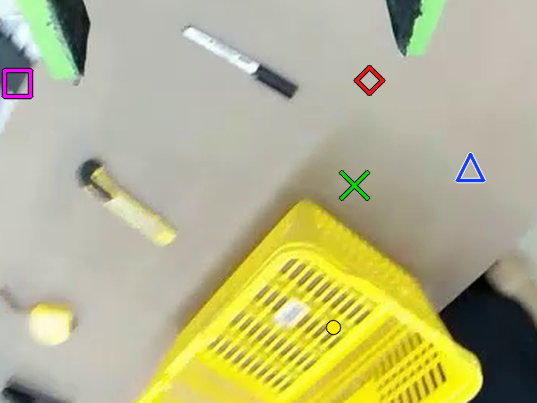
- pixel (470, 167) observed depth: 618 mm
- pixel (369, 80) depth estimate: 587 mm
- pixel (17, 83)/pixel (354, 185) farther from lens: pixel (17, 83)
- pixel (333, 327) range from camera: 718 mm
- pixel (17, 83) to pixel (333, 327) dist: 574 mm
